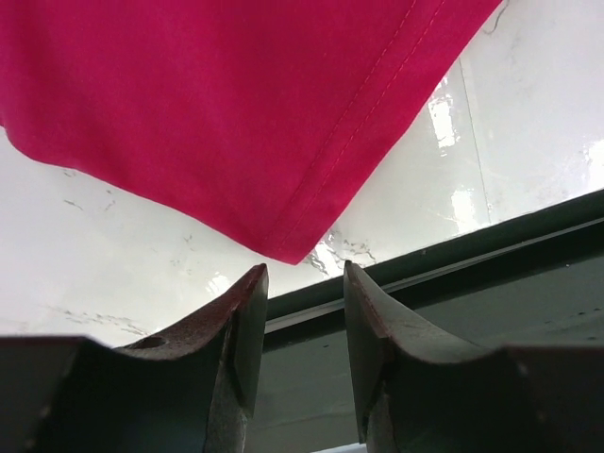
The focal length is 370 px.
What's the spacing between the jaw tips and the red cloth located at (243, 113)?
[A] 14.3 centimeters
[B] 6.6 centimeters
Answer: B
